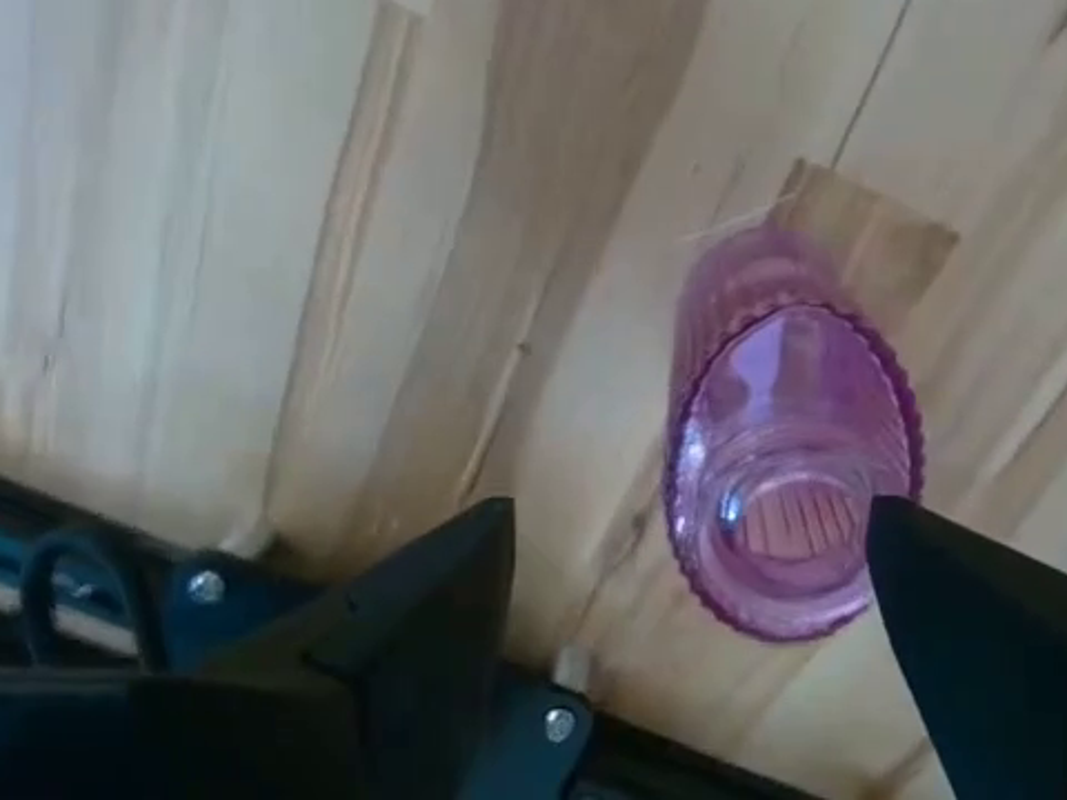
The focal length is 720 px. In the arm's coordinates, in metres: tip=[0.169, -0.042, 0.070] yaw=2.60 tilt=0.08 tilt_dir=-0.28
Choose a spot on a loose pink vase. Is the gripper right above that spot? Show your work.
Loose pink vase: at (794, 472)
Spot straight below the gripper: (702, 497)
Offset right in the image ~ 0.015 m
Offset up in the image ~ 0.003 m
Image right, in the arm's axes = (cos(yaw), sin(yaw)) = (cos(2.60), sin(2.60)) = (-0.857, 0.516)
Image up, in the arm's axes = (-sin(yaw), cos(yaw)) = (-0.516, -0.857)
Move = offset right * image right + offset up * image up = 0.015 * (-0.857, 0.516) + 0.003 * (-0.516, -0.857) = (-0.014, 0.005) m
Target = tip + move = (0.169, -0.042) + (-0.014, 0.005) = (0.155, -0.037) m
Length of the move = sqrt((-0.014)**2 + 0.005**2) = 0.015 m
Lined up (within 0.02 m)? 0.015 < 0.02, so yes
